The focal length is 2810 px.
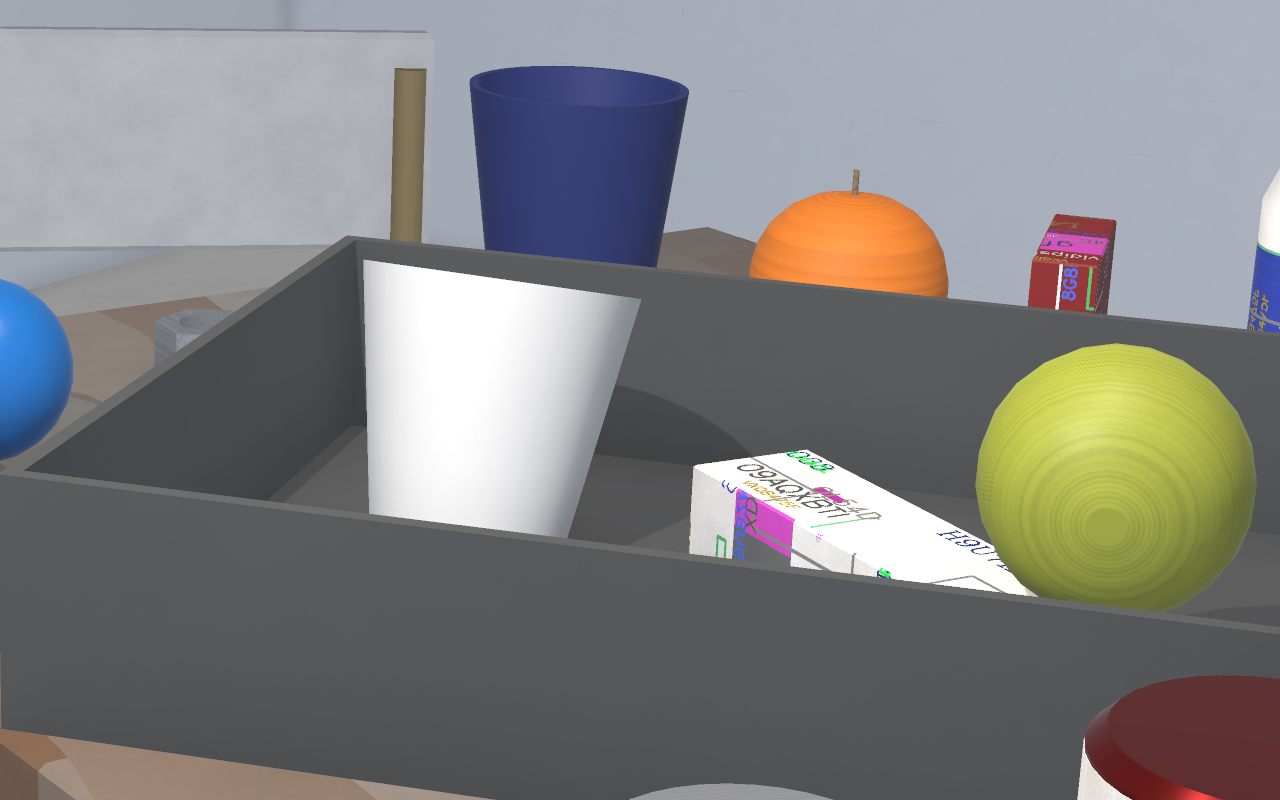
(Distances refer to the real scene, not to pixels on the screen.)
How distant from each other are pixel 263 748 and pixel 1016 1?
12.690ft

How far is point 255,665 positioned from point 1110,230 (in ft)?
1.629

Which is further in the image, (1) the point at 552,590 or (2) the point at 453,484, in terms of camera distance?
(2) the point at 453,484

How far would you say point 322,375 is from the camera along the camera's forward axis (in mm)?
1017

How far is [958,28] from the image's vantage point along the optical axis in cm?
456.2

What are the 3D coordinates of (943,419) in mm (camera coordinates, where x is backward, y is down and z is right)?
(-1008, 7, 109)

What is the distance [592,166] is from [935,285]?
14.7cm

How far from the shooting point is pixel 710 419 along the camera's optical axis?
1027 mm

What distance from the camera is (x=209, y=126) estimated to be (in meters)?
2.399

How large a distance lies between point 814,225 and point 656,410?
141 mm

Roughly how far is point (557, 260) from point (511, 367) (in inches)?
5.92

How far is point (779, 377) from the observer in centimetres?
101.7

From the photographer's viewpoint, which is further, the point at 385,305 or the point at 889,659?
the point at 385,305

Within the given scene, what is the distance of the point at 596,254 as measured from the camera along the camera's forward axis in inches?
45.45

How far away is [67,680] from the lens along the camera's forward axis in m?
0.776

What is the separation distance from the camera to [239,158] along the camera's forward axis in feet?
7.919

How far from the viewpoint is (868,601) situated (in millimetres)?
718

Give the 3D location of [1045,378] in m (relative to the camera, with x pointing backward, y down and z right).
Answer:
(-0.774, -0.006, 0.112)

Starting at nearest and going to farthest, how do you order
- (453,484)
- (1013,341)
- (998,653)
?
(998,653) < (453,484) < (1013,341)

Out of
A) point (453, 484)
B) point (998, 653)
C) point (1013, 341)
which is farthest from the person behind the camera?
point (1013, 341)

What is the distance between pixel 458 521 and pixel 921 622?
0.709 ft

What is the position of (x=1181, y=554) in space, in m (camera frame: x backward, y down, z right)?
(-0.758, 0.042, 0.146)
